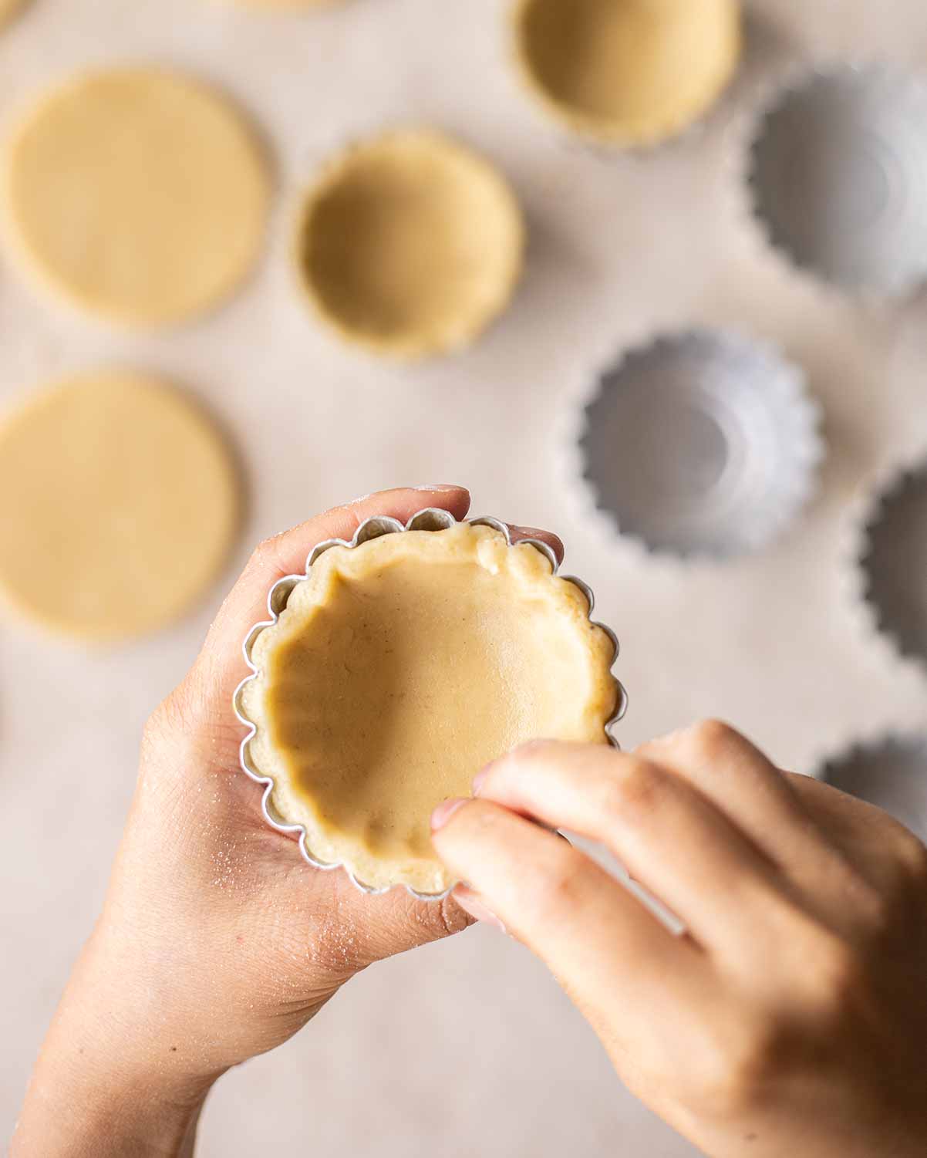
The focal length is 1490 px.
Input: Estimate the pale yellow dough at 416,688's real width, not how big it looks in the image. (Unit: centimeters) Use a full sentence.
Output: The real width of the pale yellow dough at 416,688 is roughly 7.1 cm.
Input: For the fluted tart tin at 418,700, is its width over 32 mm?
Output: yes
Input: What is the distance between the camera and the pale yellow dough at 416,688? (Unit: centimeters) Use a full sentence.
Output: The depth of the pale yellow dough at 416,688 is 30.1 cm.
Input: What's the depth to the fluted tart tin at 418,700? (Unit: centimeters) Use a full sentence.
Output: The z-distance from the camera to the fluted tart tin at 418,700 is 30.0 cm.
